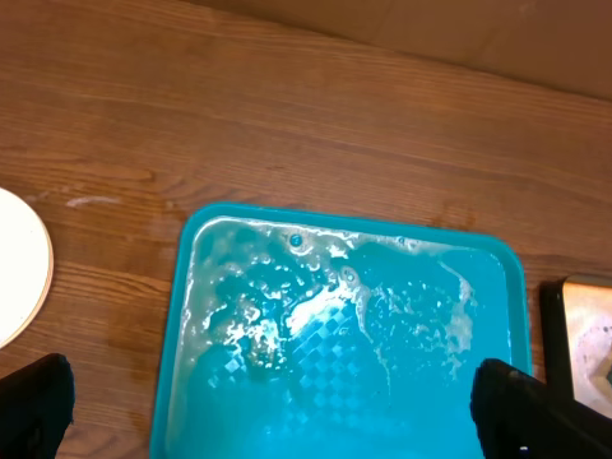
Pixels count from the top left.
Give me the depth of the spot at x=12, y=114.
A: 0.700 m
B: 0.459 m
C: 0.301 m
B

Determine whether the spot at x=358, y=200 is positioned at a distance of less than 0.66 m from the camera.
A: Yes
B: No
A

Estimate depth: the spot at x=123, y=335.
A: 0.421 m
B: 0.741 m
A

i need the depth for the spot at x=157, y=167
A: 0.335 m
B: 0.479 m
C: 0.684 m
B

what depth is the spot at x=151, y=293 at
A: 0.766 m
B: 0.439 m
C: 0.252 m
B

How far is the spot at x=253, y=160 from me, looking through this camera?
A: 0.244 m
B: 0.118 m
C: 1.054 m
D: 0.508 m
D

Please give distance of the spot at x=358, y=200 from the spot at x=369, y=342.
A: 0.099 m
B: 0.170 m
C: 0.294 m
B

